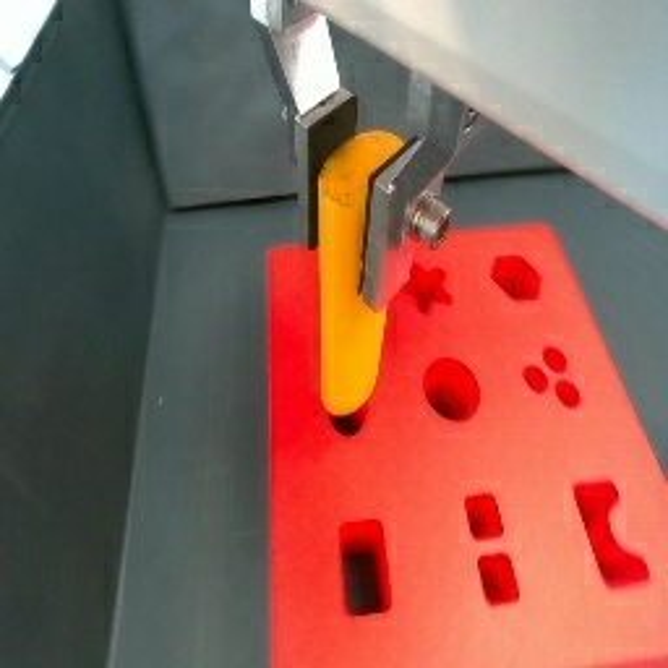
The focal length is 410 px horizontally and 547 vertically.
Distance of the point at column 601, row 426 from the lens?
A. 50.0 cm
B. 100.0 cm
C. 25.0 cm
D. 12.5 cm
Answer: C.
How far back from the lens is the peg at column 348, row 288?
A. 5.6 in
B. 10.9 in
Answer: A.
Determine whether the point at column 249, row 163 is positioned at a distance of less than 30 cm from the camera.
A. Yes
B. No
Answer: B.
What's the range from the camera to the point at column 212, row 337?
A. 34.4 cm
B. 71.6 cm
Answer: A.
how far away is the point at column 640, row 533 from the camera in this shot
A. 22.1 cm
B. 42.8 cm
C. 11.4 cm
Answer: A.
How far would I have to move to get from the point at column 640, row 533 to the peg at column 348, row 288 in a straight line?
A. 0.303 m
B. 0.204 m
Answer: B.
